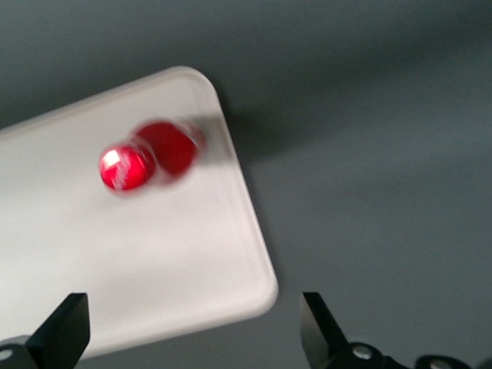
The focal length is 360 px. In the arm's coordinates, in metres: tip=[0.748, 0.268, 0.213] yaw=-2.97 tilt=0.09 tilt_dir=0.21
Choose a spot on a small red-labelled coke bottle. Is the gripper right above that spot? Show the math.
Small red-labelled coke bottle: at (127, 163)
Going straight down, the gripper lands at: (223, 199)
Gap right in the picture ≈ -0.036 m
Gap up in the picture ≈ 0.056 m
Picture right, in the arm's axes = (cos(yaw), sin(yaw)) = (cos(-2.97), sin(-2.97)) = (-0.985, -0.171)
Picture up, in the arm's axes = (-sin(yaw), cos(yaw)) = (0.171, -0.985)
Move = gap right × picture right + gap up × picture up = -0.036 × (-0.985, -0.171) + 0.056 × (0.171, -0.985) = (0.045, -0.049) m
New position = tip + move = (0.748, 0.268) + (0.045, -0.049) = (0.793, 0.219) m
Distance to move = √(0.045² + (-0.049)²) = 0.067 m
Lined up (within 0.02 m)? 0.067 ≥ 0.02, so no
